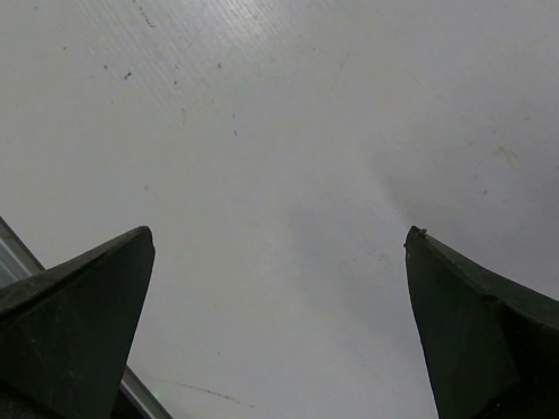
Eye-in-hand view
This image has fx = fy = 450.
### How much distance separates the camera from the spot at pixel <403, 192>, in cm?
approx. 25.2 centimetres

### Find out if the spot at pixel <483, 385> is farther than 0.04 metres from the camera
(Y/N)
Y

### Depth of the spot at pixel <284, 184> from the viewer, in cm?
approx. 27.4 centimetres

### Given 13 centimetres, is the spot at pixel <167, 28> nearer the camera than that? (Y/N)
N

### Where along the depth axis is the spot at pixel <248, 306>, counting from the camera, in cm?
approx. 32.2 centimetres

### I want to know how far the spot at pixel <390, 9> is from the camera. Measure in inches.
approx. 8.5 inches

